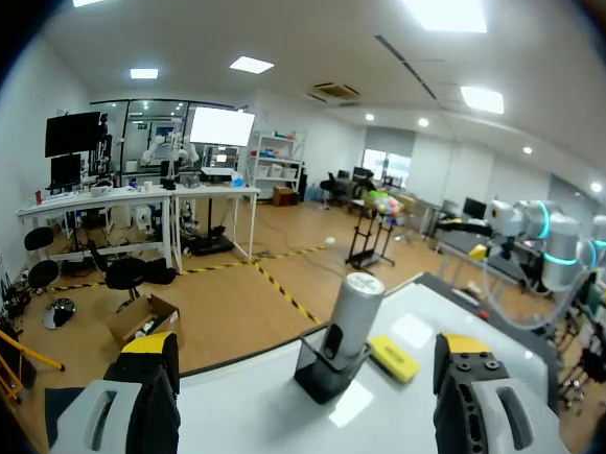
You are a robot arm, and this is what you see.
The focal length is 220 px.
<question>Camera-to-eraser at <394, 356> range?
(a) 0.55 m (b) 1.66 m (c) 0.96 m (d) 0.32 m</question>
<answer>d</answer>
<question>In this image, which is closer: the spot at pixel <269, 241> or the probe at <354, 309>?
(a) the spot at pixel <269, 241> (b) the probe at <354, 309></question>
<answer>b</answer>
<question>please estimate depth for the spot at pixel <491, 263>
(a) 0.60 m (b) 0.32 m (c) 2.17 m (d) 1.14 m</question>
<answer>d</answer>
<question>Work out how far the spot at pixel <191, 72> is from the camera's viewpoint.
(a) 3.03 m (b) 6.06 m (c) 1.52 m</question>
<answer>a</answer>
